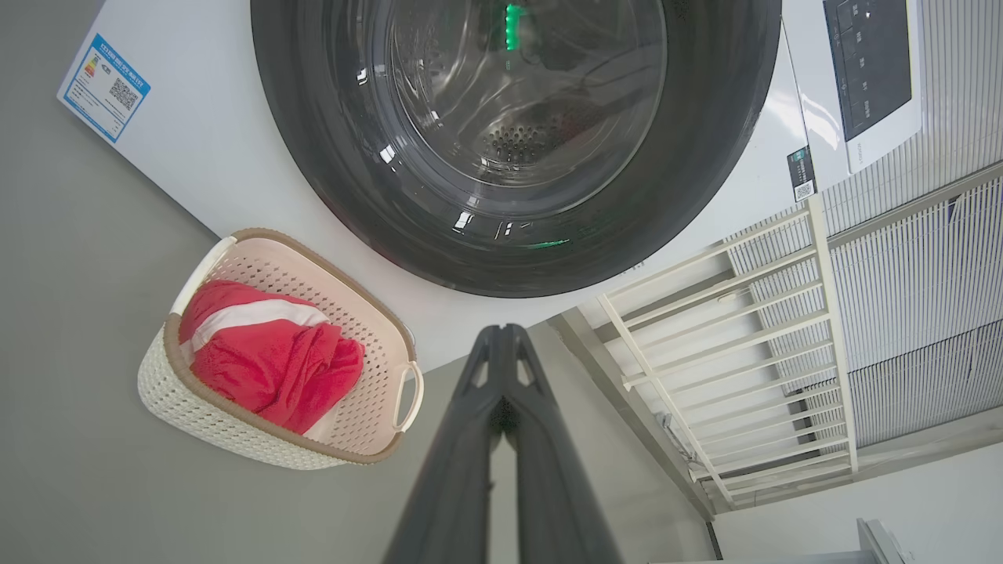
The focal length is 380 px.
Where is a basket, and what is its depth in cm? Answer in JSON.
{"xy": [259, 257], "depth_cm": 46.6}
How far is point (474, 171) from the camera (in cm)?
48.1
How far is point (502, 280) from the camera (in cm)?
47.8
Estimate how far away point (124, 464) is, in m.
0.345
